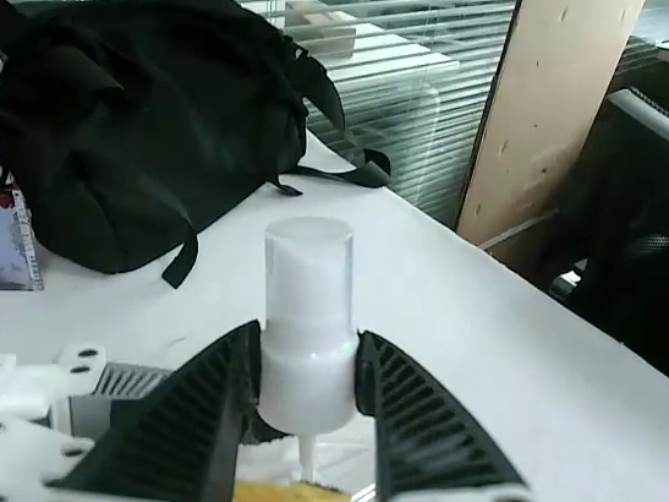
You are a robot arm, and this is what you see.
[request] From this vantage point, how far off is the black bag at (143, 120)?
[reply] 53.8cm
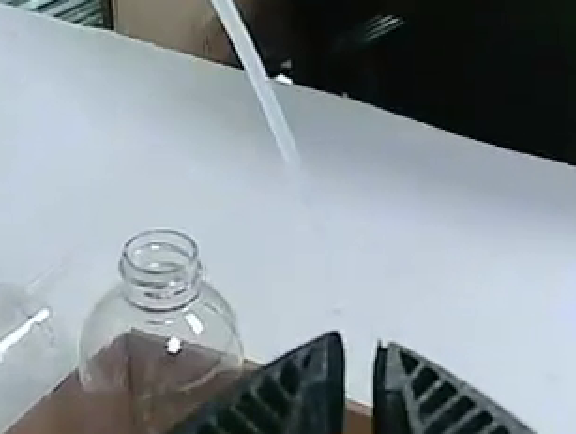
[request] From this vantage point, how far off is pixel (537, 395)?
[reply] 33.2cm
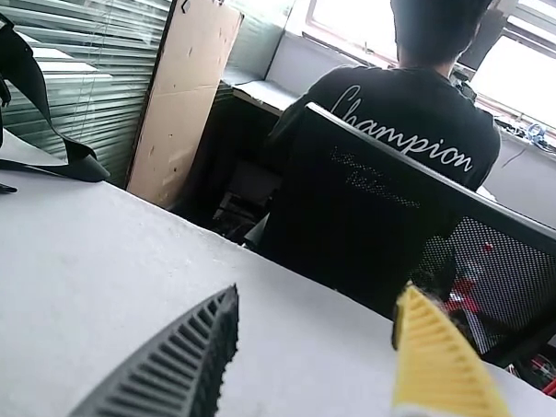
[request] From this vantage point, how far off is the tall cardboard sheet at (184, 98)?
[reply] 119.8cm
